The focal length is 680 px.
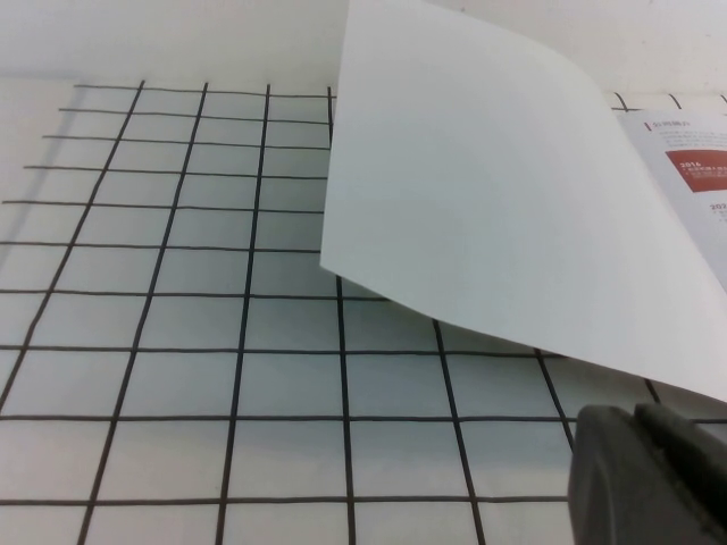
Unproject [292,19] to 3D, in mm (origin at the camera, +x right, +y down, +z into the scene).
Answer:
(-51, -200, 527)

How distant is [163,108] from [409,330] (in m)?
0.286

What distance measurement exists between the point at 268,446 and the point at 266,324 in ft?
0.248

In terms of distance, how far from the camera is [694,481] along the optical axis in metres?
0.088

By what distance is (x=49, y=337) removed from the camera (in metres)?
0.334

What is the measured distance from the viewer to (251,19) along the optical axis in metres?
0.527

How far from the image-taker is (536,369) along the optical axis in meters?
0.339

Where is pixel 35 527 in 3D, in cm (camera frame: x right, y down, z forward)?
(-12.2, 9.3, 26.0)

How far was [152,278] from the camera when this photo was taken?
372 mm

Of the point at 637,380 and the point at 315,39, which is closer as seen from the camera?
the point at 637,380

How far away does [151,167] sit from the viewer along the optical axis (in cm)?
45.6

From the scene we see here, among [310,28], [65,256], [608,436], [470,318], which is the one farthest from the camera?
[310,28]

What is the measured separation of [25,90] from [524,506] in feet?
1.539

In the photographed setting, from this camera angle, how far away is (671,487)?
8.3 cm

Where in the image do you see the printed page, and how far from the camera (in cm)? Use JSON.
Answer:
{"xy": [693, 170], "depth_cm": 47.5}

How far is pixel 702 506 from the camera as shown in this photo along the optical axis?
3.23 inches

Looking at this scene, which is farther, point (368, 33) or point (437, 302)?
point (368, 33)

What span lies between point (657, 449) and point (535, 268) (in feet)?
0.677
